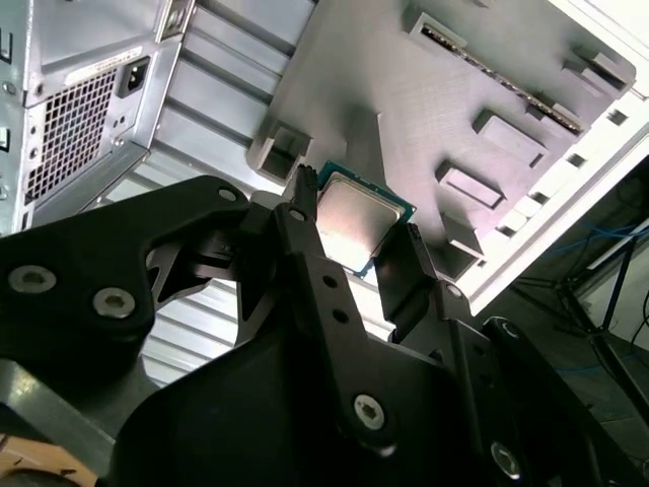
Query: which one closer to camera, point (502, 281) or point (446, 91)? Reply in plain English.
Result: That would be point (446, 91).
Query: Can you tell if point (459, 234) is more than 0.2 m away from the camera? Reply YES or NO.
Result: YES.
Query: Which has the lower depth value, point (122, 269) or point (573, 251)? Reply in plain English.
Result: Should be point (122, 269).
